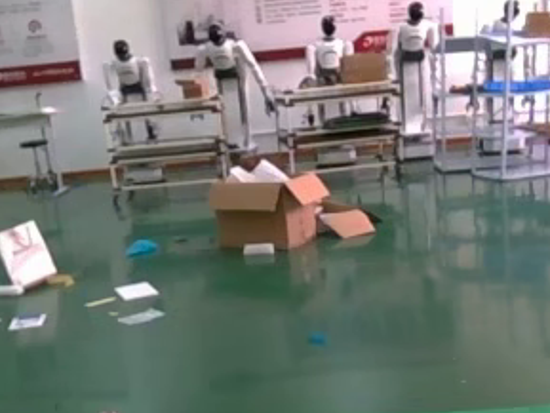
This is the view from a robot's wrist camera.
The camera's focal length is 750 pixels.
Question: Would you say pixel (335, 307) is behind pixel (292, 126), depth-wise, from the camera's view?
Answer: no

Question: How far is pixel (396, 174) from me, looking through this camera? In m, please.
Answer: 6.91 metres

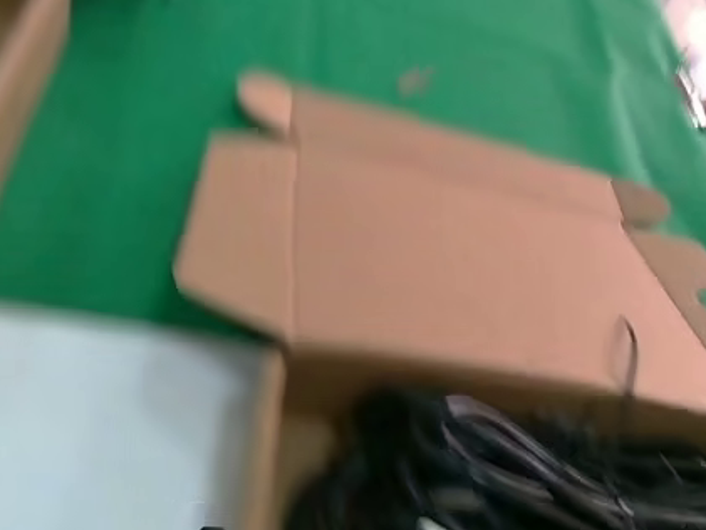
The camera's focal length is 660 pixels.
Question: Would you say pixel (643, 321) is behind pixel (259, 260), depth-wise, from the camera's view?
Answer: yes

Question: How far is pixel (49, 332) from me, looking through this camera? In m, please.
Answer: 0.28 metres

